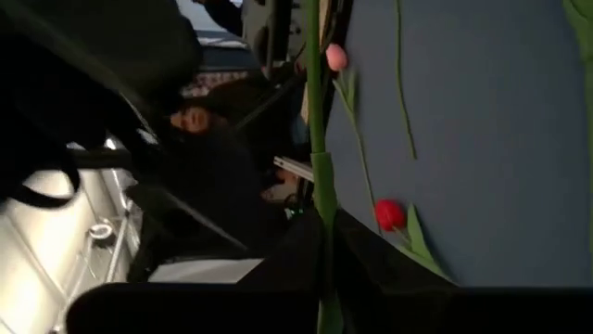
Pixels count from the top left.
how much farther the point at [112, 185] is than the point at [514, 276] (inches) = 173.5
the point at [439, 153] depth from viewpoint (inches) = 12.8
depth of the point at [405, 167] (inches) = 15.1
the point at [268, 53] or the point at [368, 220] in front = point at [368, 220]
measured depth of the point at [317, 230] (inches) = 3.4
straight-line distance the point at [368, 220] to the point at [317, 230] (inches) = 16.4
